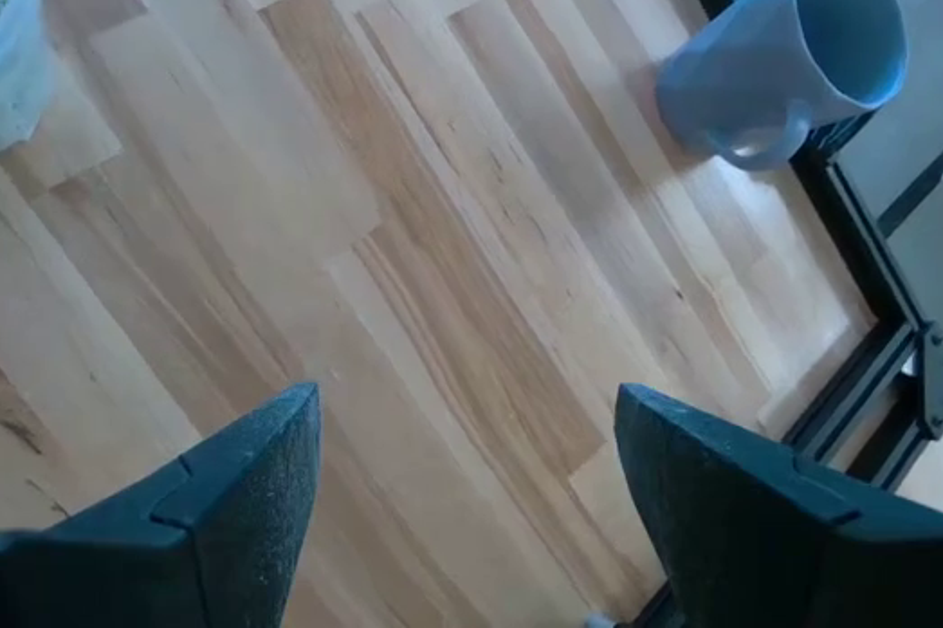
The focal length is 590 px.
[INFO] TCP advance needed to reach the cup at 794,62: 0.214 m
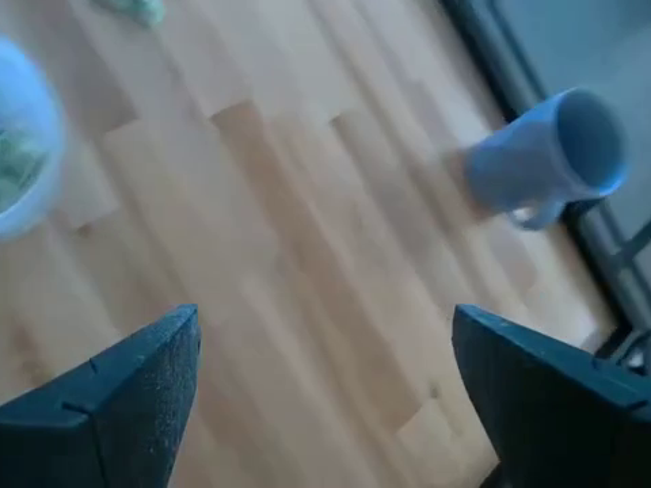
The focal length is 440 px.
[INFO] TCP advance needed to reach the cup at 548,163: 0.240 m
